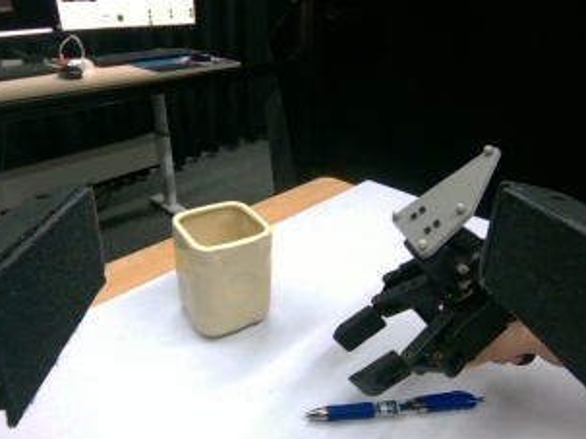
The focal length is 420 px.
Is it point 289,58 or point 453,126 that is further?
point 289,58

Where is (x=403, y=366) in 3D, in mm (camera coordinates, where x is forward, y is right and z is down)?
(301, 77, 103)

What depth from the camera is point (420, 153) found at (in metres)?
1.43

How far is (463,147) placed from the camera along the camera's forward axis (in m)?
1.30

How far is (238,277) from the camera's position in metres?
0.38

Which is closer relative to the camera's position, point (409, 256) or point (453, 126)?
point (409, 256)

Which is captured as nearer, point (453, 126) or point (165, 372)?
point (165, 372)

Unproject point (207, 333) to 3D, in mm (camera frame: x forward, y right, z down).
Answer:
(405, -83, 111)

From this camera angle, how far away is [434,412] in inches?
13.79

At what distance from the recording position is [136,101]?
2133 mm

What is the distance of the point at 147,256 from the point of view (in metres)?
0.57

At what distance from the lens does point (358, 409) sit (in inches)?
13.40

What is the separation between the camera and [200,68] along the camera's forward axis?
1.41 meters

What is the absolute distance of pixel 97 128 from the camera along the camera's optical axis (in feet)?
6.62

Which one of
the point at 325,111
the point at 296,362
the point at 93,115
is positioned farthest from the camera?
the point at 93,115

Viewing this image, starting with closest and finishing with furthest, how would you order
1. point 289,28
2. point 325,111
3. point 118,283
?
point 118,283, point 289,28, point 325,111

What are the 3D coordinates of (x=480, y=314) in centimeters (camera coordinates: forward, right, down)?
(27.9, 12.0, 6.1)

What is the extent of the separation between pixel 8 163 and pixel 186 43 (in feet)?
3.58

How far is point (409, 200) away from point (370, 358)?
1.209 ft

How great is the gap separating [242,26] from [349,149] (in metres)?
1.30

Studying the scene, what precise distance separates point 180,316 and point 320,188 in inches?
16.20

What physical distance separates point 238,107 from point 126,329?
2403mm

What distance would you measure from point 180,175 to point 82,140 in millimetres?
589
